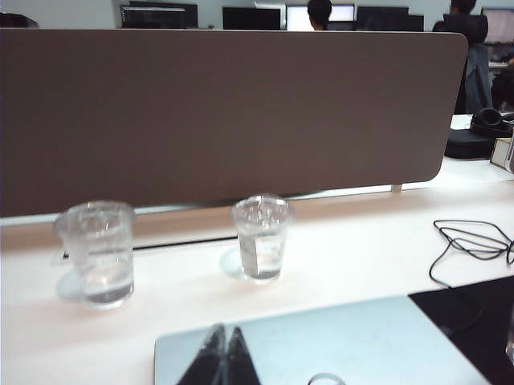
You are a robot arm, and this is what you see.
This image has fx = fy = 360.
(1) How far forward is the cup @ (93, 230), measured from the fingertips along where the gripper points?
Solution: 31 centimetres or so.
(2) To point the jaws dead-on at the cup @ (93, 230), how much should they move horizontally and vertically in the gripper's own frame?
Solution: The gripper should go 20 centimetres left and 18 centimetres down.
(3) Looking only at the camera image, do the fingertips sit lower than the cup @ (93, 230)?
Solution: Yes.
